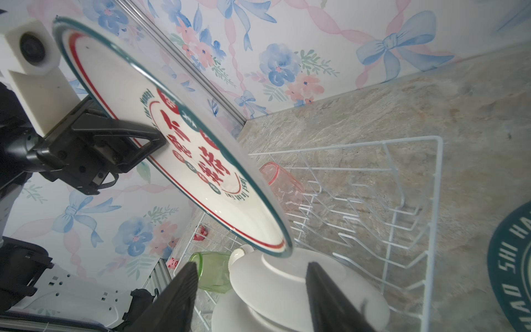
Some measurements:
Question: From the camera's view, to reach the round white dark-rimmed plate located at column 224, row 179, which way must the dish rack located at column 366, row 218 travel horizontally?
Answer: left

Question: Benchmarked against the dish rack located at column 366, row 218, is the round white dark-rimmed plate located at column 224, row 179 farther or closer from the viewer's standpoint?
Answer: closer

